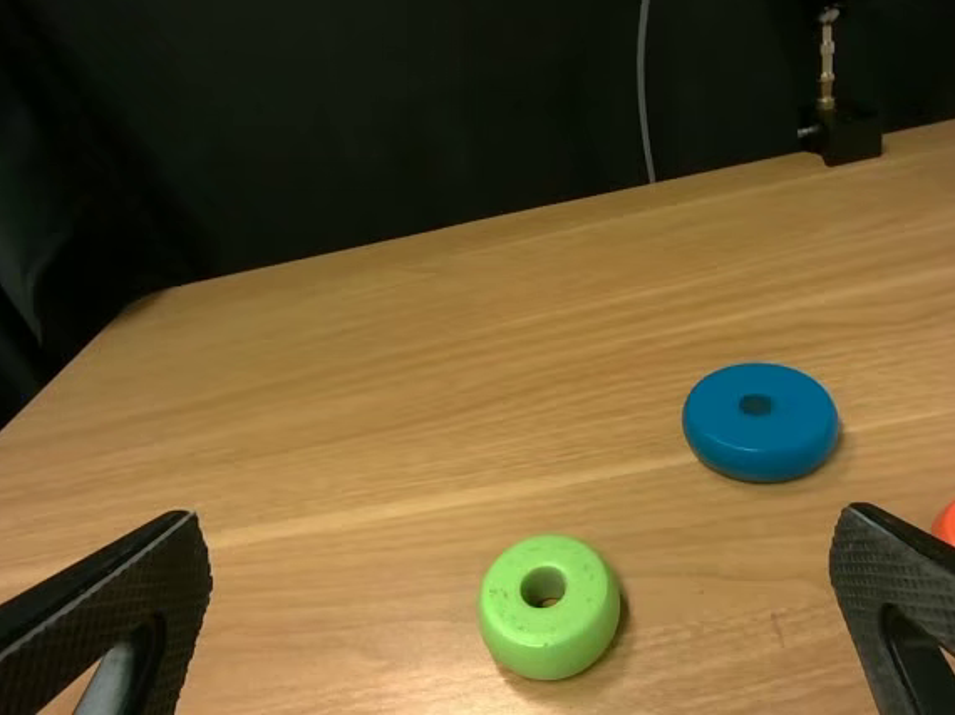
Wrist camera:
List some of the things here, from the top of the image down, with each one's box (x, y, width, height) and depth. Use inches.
- blue ring: [682, 363, 157, 119]; 11.3 in
- green ring: [479, 536, 141, 144]; 9.6 in

